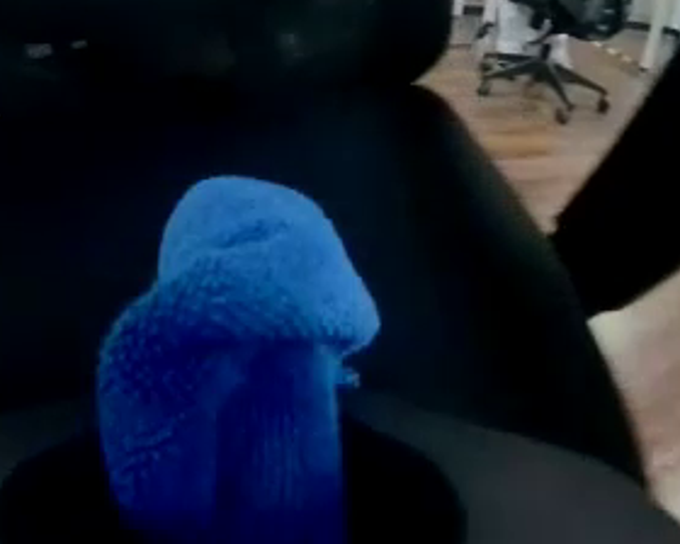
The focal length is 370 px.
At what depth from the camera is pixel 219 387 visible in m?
0.07

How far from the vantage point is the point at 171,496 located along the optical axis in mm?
62

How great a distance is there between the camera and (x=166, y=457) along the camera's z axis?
0.202 ft

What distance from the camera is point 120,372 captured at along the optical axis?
60mm

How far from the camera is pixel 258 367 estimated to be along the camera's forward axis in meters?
0.07

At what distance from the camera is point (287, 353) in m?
0.07

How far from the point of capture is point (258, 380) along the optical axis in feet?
0.22
